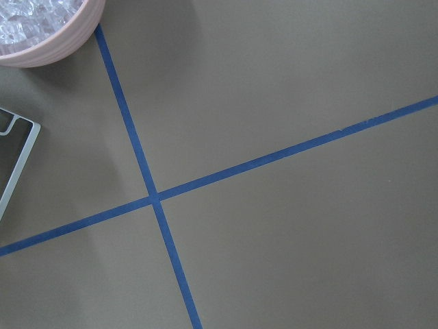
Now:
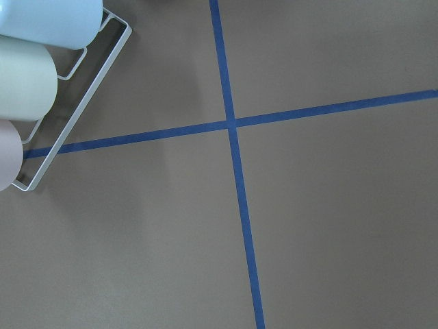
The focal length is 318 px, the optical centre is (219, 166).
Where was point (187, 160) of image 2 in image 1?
[116, 243]
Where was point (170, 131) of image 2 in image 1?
[94, 217]
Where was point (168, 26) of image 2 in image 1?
[76, 115]
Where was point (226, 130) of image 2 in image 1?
[151, 206]
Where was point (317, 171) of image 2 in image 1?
[247, 228]
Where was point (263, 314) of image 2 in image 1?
out of view
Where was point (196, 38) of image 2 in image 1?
[106, 122]
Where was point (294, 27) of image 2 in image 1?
[198, 96]
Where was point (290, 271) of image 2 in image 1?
out of view
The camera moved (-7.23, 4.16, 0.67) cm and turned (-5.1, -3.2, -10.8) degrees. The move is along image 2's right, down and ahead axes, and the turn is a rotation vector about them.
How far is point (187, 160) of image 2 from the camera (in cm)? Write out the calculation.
Match in image 1: (116, 243)
Lens distortion: small
With the camera's turn undone = (116, 243) rotated by (5.1, 3.2, 10.8) degrees = (127, 194)
Parallax in x = 127 - 187 = -60 px
Pixels from centre = 127 - 219 = -92 px
Depth = (focal length · move right - pixels from centre · move ahead) / parallax = (318 · (-7.23) - (-92) · 0.67) / (-60) = (-2299.14 - (-61.64)) / (-60) = -2237.5 / (-60) = 37.3 cm
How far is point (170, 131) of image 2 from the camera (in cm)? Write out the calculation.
Match in image 1: (94, 217)
Lens distortion: small
With the camera's turn undone = (94, 217) rotated by (5.1, 3.2, 10.8) degrees = (110, 166)
Parallax in x = 110 - 170 = -60 px
Pixels from centre = 110 - 219 = -109 px
Depth = (focal length · move right - pixels from centre · move ahead) / parallax = (318 · (-7.23) - (-109) · 0.67) / (-60) = (-2299.14 - (-73.03)) / (-60) = -2226.11 / (-60) = 37.1 cm
